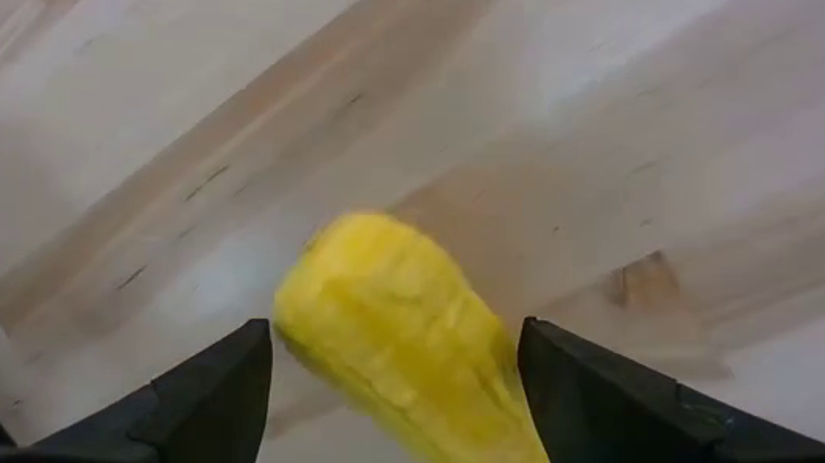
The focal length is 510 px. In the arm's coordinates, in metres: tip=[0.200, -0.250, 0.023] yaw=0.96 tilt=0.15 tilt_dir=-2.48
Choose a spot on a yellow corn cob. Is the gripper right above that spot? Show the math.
Yellow corn cob: at (403, 355)
Where the gripper would land: (400, 319)
Offset right in the picture ≈ 0.001 m
Offset up in the picture ≈ -0.008 m
Picture right, in the arm's axes = (cos(yaw), sin(yaw)) = (cos(0.96), sin(0.96)) = (0.574, 0.819)
Picture up, in the arm's axes = (-sin(yaw), cos(yaw)) = (-0.819, 0.574)
Move = offset right · picture right + offset up · picture up = 0.001 · (0.574, 0.819) + (-0.008) · (-0.819, 0.574) = (0.007, -0.004) m
Target = tip + move = (0.200, -0.250) + (0.007, -0.004) = (0.207, -0.254) m
Length of the move = √(0.007² + (-0.004)²) = 0.008 m
Lined up (within 0.02 m)? 0.008 < 0.02, so yes
